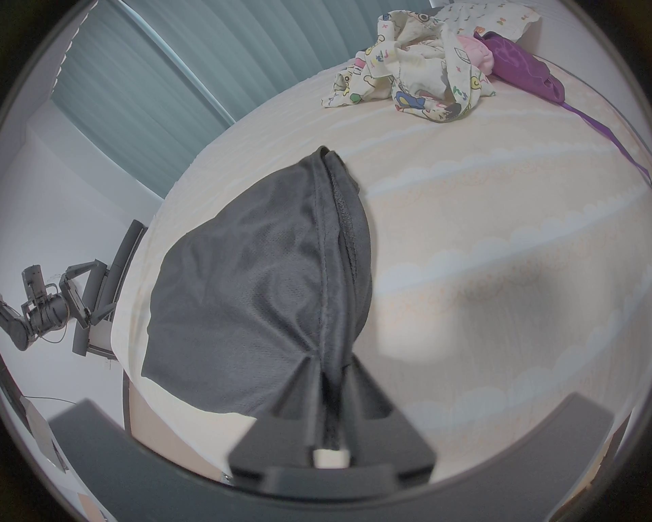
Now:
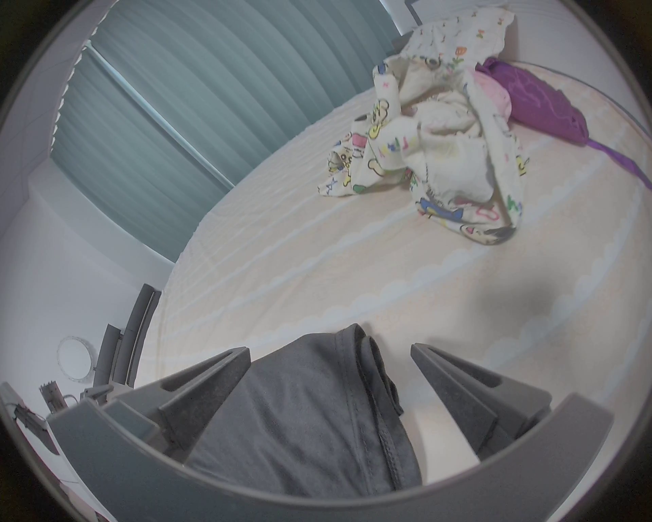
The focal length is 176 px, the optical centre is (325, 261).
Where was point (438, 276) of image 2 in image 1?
[401, 134]
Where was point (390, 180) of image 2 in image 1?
[381, 94]
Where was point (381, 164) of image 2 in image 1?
[372, 75]
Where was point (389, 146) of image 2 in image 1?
[377, 57]
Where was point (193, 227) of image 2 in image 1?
[188, 163]
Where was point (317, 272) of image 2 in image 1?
[310, 144]
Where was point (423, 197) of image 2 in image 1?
[397, 91]
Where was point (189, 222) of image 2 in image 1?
[186, 158]
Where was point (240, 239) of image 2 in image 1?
[242, 148]
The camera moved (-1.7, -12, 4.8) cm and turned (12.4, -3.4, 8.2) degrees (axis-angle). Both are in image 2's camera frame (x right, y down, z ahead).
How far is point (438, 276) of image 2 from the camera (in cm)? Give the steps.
Same point in image 1: (401, 134)
Lens distortion: too large to triangulate
Depth by eye ≈ 12.5 cm
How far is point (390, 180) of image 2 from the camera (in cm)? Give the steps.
Same point in image 1: (381, 94)
Lens distortion: too large to triangulate
Depth by eye ≈ 19.4 cm
